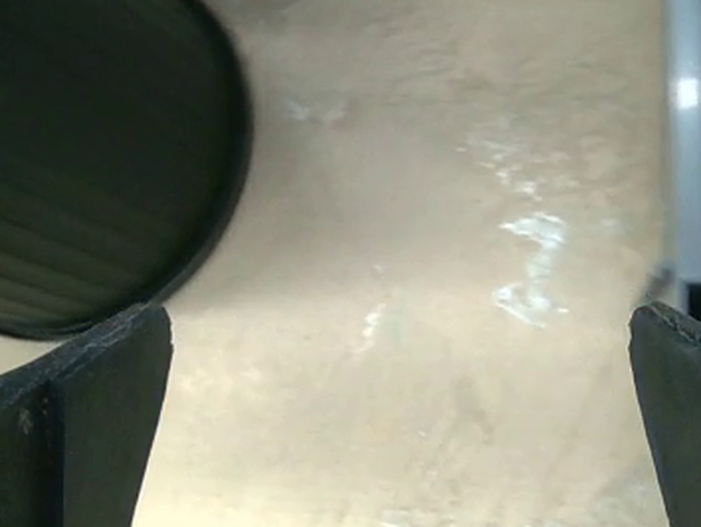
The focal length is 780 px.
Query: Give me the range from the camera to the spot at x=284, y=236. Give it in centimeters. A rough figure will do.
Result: 44 centimetres
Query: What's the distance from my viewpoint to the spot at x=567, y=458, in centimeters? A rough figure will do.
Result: 38 centimetres
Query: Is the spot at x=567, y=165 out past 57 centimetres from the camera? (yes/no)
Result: no
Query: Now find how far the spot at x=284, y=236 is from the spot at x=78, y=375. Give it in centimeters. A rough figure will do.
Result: 33 centimetres
